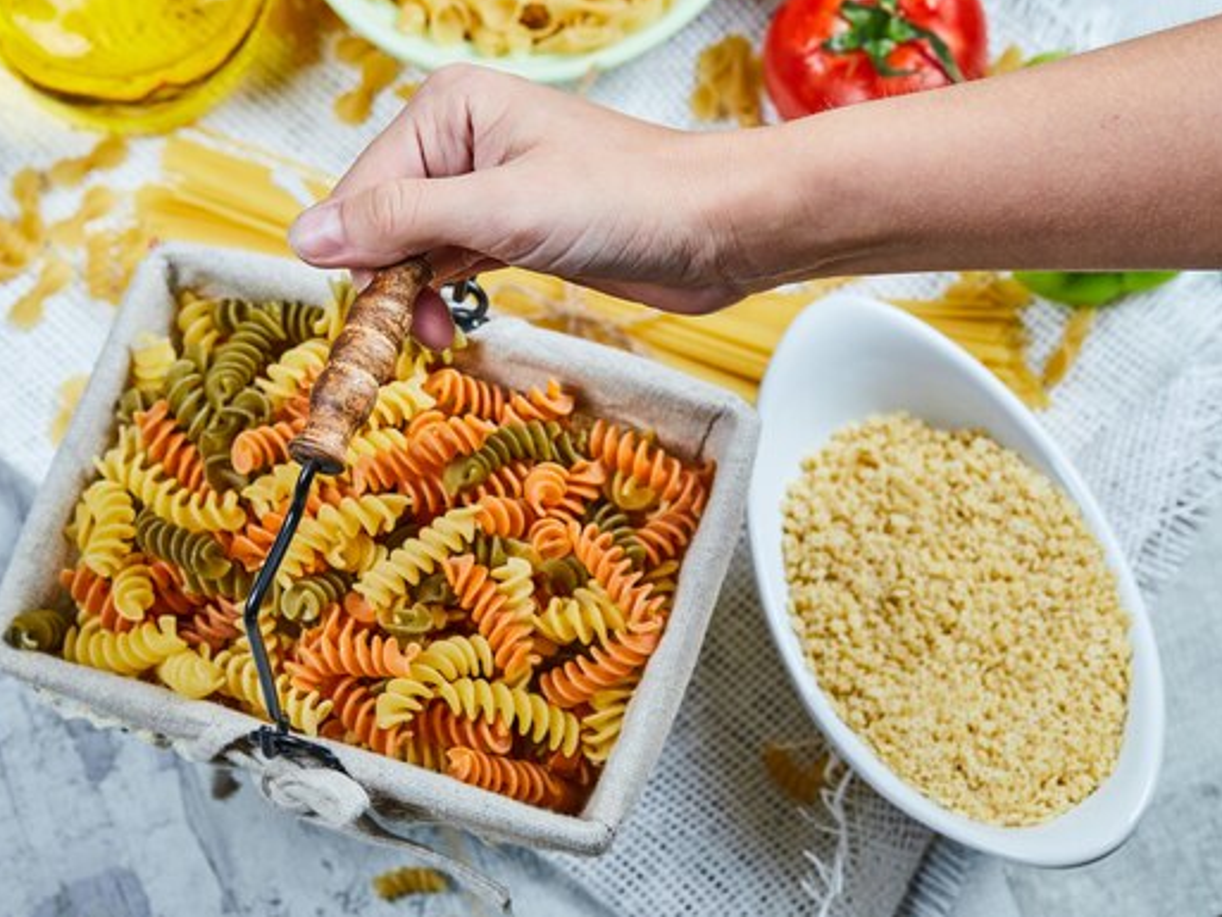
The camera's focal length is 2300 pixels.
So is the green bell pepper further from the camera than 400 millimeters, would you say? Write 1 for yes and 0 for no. 1
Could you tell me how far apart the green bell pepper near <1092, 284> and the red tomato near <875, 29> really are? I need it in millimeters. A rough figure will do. 110
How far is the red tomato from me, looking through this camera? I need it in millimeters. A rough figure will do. 753
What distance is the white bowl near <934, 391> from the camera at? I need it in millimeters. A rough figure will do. 736
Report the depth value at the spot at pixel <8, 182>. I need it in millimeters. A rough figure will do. 788
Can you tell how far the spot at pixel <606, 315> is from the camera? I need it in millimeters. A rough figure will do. 770
